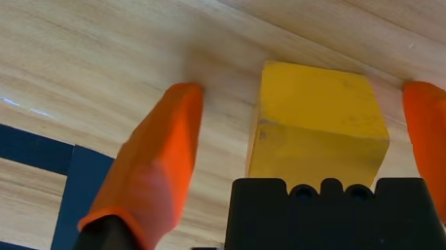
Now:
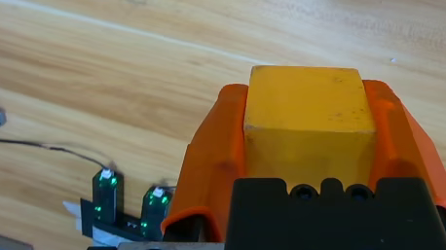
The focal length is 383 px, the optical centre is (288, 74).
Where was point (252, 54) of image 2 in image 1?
out of view
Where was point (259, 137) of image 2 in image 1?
moved
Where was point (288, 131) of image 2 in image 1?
moved
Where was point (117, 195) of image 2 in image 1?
out of view
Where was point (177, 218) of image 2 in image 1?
on the gripper
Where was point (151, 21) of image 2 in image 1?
out of view
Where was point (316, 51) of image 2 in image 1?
out of view
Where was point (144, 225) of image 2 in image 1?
out of view
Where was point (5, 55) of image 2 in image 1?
out of view
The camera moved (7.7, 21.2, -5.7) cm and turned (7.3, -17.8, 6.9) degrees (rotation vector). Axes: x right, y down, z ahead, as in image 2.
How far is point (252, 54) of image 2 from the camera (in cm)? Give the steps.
Same point in image 1: out of view, so can't triangulate
Depth ≈ 27.9 cm
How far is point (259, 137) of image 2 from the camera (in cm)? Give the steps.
Same point in image 1: it moved, so can't triangulate
Depth ≈ 11.8 cm
